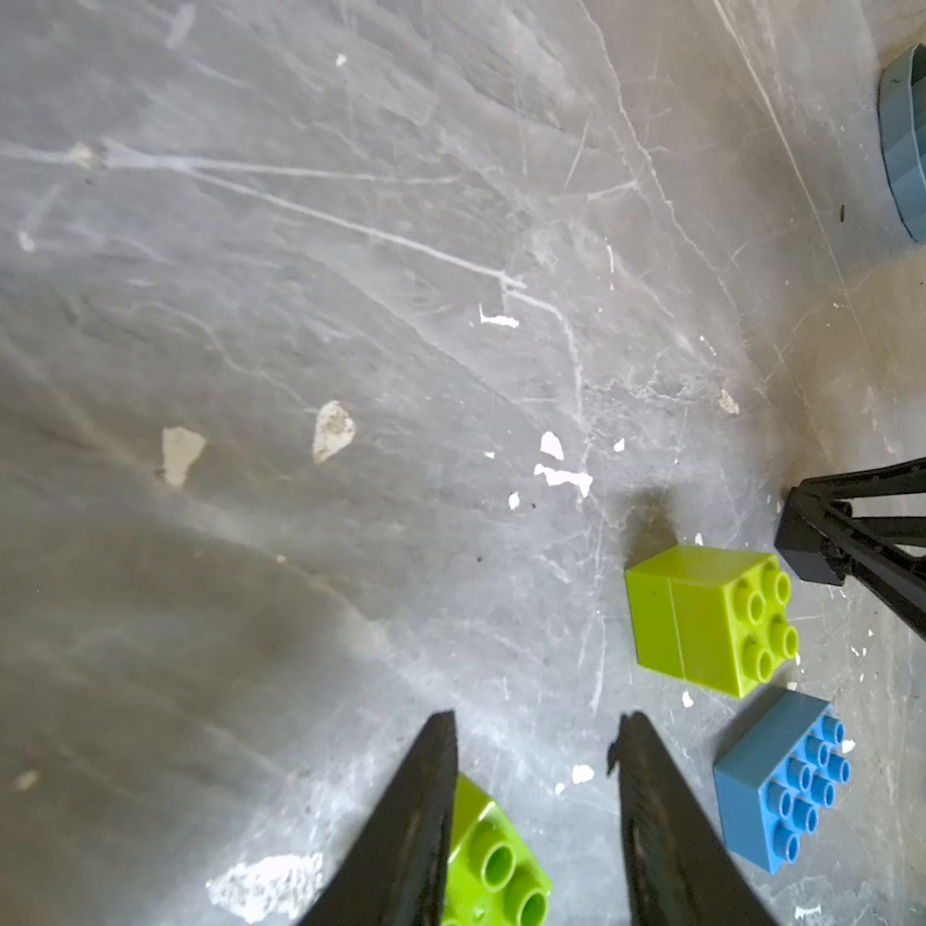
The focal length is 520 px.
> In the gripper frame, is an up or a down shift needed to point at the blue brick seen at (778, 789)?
down
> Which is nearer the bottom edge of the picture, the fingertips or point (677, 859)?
Point (677, 859).
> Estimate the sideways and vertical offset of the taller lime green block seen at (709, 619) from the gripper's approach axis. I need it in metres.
right 0.053 / down 0.022
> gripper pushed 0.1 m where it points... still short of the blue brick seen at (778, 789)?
No.
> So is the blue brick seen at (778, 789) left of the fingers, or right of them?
right
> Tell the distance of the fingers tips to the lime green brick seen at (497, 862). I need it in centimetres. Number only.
4.3
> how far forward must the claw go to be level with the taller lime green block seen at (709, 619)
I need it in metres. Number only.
0.052
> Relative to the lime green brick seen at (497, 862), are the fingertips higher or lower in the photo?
Higher.
